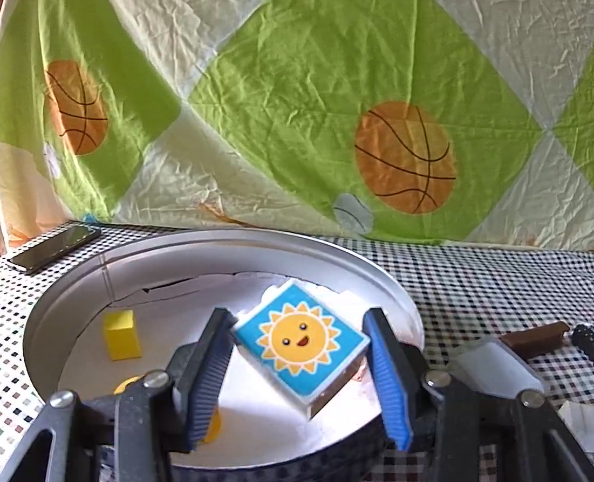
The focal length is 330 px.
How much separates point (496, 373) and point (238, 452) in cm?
18.7

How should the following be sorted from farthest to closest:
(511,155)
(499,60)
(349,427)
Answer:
1. (511,155)
2. (499,60)
3. (349,427)

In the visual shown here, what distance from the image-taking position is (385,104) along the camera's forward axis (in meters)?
0.399

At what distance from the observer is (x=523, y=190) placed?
43.3cm

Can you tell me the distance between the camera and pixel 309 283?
332 millimetres

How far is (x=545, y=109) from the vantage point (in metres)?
0.374

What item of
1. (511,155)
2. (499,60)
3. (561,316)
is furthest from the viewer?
(511,155)

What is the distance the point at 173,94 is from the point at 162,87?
0.89 inches

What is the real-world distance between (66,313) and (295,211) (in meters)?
0.349

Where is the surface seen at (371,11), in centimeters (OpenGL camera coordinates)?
(9.9, 30.1, -34.8)

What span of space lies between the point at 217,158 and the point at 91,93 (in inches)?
9.48

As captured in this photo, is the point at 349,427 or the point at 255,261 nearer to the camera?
the point at 349,427

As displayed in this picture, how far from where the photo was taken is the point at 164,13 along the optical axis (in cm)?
35.8

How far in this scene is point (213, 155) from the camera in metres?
0.458

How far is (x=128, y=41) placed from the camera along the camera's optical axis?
0.386m

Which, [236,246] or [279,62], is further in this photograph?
[279,62]

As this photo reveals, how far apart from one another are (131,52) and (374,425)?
534mm

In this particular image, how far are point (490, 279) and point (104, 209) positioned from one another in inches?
23.07

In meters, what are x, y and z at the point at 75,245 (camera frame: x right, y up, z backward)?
(-0.324, -0.009, -0.404)

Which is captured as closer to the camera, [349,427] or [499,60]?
[349,427]

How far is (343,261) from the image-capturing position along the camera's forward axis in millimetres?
298

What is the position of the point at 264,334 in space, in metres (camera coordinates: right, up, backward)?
(-0.011, -0.031, -0.108)

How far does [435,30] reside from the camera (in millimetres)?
351
